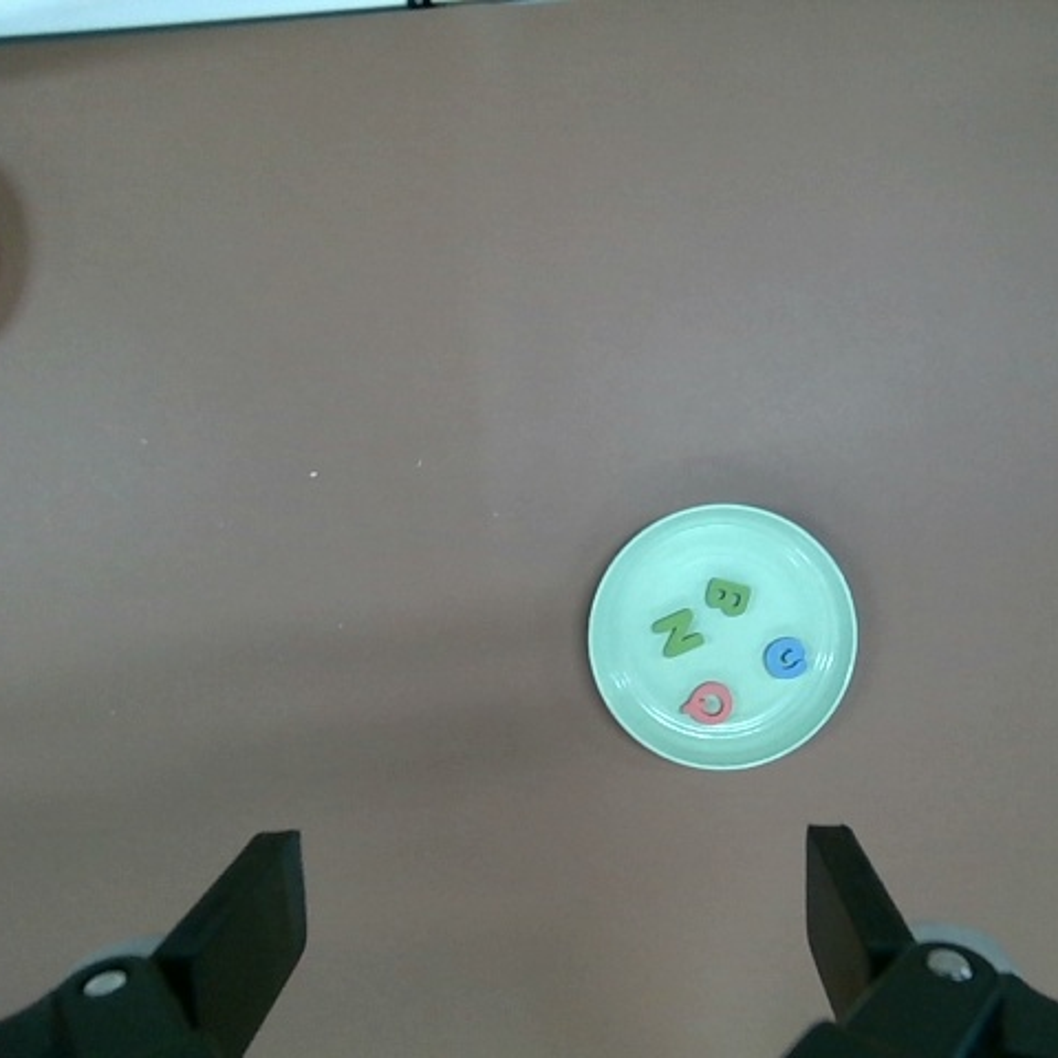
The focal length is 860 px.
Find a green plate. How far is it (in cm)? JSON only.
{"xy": [721, 629], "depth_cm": 65.1}
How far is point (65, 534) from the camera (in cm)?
65.6
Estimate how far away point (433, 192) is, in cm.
63.8
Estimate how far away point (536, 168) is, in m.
0.64
